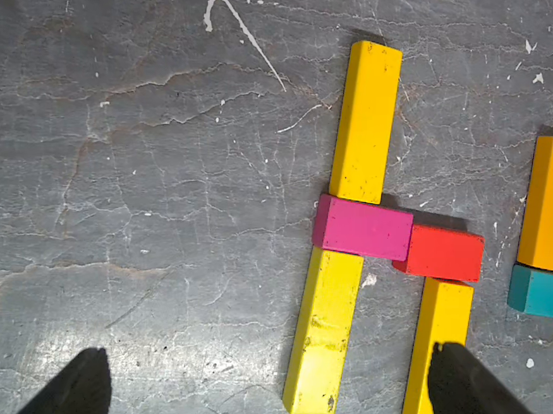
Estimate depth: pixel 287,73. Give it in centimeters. Somewhere near 24.6 centimeters.
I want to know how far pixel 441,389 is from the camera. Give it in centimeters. 9.8 centimeters or so.
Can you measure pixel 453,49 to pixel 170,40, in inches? 7.6 inches
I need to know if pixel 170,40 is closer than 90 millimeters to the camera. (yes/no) no
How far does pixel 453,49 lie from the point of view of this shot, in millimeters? Estimated at 285 millimeters.
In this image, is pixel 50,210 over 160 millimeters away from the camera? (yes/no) yes
